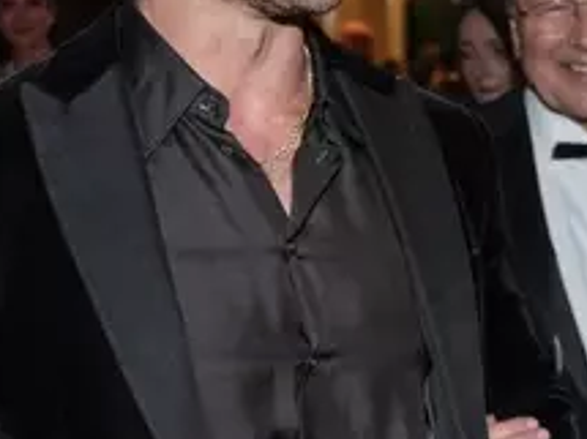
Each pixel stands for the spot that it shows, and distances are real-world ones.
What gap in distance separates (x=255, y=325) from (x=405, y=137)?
0.96 feet

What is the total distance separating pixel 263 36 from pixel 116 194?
23 cm

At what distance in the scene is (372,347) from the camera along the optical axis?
73.9 inches

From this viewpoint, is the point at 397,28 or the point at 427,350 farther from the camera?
the point at 397,28

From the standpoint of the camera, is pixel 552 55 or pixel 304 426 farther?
pixel 552 55

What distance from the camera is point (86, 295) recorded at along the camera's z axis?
70.3 inches

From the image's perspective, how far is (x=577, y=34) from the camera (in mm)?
3555

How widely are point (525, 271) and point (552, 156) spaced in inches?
10.7

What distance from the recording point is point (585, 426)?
2878mm

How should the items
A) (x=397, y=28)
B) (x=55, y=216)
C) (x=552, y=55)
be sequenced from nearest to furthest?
(x=55, y=216)
(x=552, y=55)
(x=397, y=28)

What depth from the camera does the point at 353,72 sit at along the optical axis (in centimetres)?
203

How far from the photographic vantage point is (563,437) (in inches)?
80.9

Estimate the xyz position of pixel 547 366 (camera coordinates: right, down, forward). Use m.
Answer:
(0.27, 0.16, 2.08)

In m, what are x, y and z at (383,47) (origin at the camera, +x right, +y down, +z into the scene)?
(0.50, -0.95, 10.72)

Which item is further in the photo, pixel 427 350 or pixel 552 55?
pixel 552 55

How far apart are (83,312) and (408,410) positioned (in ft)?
1.11

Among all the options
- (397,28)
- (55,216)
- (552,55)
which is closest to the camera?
(55,216)

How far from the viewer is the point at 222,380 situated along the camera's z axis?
5.91 ft

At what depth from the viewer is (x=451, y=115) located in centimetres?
209

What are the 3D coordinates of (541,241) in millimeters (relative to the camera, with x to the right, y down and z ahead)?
(450, 40, 3510)

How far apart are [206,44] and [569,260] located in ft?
5.93

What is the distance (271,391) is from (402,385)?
15cm

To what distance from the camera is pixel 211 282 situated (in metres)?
1.83
